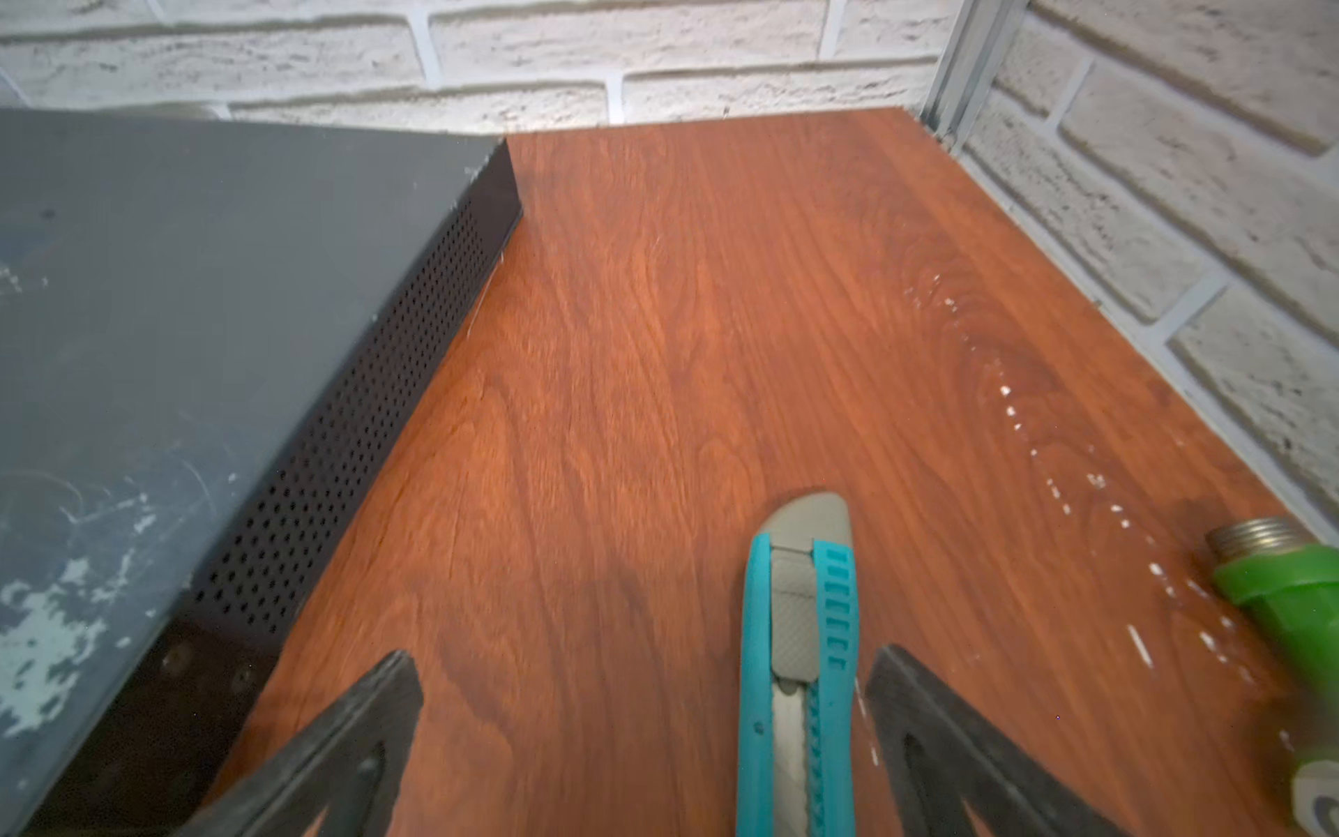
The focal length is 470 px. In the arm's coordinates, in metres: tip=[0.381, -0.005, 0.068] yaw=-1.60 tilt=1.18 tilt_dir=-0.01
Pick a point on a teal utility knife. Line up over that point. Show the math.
Teal utility knife: pixel (798, 651)
Spot straight below the gripper: (664, 732)
Offset right in the picture: about 0.041 m
Offset up in the picture: about 0.017 m
Picture right, in the arm's axes = (cos(yaw), sin(yaw)) = (cos(-1.60), sin(-1.60)) = (-0.029, -1.000)
Picture up, in the arm's axes = (-sin(yaw), cos(yaw)) = (1.000, -0.029)
Move = offset right * picture right + offset up * picture up = 0.041 * (-0.029, -1.000) + 0.017 * (1.000, -0.029) = (0.016, -0.041) m
Goal = tip + move = (0.381, -0.005) + (0.016, -0.041) = (0.397, -0.046) m
Distance to move = sqrt(0.016^2 + (-0.041)^2) = 0.044 m
Lined up before moving (within 0.02 m)? 0.044 >= 0.02, so no
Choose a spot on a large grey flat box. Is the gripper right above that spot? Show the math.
Large grey flat box: pixel (180, 326)
Spot straight below the gripper: (664, 732)
Offset right in the picture: about -0.178 m
Offset up in the picture: about 0.111 m
Picture right, in the arm's axes = (cos(yaw), sin(yaw)) = (cos(-1.60), sin(-1.60)) = (-0.029, -1.000)
Picture up, in the arm's axes = (-sin(yaw), cos(yaw)) = (1.000, -0.029)
Move = offset right * picture right + offset up * picture up = -0.178 * (-0.029, -1.000) + 0.111 * (1.000, -0.029) = (0.116, 0.175) m
Goal = tip + move = (0.381, -0.005) + (0.116, 0.175) = (0.497, 0.170) m
Distance to move = sqrt(0.116^2 + 0.175^2) = 0.210 m
Lined up (within 0.02 m)? 0.210 >= 0.02, so no
